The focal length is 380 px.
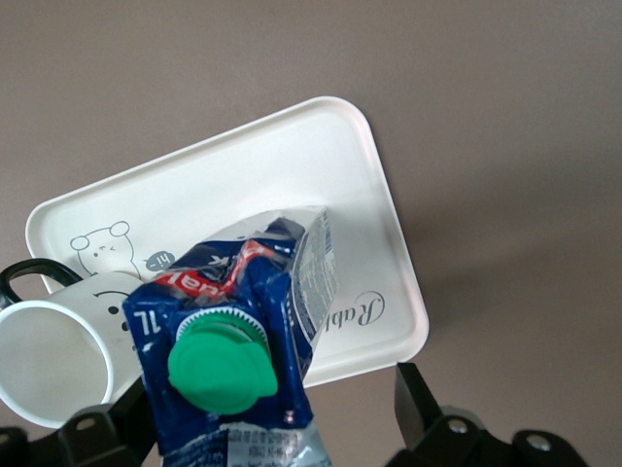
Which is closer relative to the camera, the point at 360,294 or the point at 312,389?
the point at 360,294

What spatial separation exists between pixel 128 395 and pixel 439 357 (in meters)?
0.256

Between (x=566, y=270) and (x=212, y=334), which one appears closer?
(x=212, y=334)

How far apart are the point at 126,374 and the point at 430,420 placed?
8.71 inches

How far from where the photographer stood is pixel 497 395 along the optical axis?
1.022ft

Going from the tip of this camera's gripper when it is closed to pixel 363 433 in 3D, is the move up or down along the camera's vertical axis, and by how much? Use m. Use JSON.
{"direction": "down", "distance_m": 0.116}

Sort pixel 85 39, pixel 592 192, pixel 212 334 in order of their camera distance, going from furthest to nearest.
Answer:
pixel 85 39 → pixel 592 192 → pixel 212 334

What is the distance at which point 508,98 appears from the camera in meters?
0.270

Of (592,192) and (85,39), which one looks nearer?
(592,192)

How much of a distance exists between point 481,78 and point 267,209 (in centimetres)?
18.6

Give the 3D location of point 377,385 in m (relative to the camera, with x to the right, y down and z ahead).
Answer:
(0.055, 0.129, 0.322)

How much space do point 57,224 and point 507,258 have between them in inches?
14.90

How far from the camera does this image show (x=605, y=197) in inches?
10.81

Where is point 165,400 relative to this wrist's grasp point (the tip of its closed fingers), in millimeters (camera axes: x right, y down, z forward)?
(-33, -10, -52)

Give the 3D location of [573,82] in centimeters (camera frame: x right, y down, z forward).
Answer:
(18.4, -10.8, 26.3)

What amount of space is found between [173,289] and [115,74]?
0.876 ft

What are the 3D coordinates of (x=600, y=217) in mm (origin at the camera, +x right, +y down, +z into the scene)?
(214, -13, 277)

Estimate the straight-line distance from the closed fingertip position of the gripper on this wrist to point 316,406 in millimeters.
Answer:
193

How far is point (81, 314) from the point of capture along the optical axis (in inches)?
9.63

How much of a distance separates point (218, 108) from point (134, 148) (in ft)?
0.259

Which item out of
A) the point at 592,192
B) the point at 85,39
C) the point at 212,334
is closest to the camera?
the point at 212,334

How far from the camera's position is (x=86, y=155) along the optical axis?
314 millimetres

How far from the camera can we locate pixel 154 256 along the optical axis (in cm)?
32.3

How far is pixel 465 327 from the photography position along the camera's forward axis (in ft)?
0.999

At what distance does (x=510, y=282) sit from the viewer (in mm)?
294

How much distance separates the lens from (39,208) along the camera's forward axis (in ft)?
1.046

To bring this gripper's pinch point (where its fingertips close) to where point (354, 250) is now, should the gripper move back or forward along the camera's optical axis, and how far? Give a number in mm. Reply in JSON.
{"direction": "forward", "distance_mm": 137}
